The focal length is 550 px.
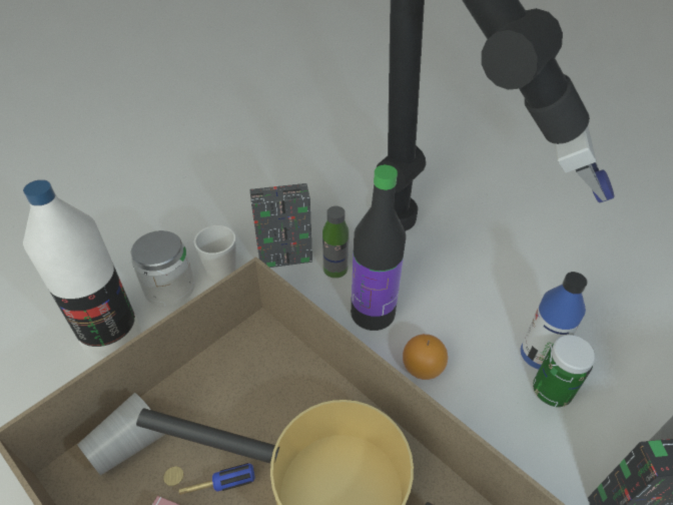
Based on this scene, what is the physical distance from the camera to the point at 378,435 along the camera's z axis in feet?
2.441

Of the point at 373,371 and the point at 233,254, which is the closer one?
the point at 373,371

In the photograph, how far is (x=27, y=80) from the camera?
143.0 centimetres

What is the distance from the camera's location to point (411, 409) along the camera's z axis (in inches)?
29.13

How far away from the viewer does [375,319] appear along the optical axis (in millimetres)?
886

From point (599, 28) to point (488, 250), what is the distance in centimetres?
110.3

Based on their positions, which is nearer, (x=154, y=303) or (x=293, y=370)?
(x=293, y=370)

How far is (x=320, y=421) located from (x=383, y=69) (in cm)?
105.8

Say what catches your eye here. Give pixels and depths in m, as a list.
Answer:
- box (664, 472): 0.573 m
- bottle (555, 318): 0.769 m
- screwdriver (226, 479): 0.718 m

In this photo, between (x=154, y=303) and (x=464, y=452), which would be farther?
(x=154, y=303)

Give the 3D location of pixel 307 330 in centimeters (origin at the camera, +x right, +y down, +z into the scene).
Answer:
(-4.4, 11.9, 85.0)

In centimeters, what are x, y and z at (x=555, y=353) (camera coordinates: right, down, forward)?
(30.4, 14.0, 75.4)

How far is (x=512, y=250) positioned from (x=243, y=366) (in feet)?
1.768

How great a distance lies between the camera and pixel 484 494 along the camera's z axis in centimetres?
71.8

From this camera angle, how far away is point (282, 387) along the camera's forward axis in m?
0.835

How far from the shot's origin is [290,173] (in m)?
1.187

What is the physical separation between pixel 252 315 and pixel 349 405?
276mm

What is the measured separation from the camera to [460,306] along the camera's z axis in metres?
0.945
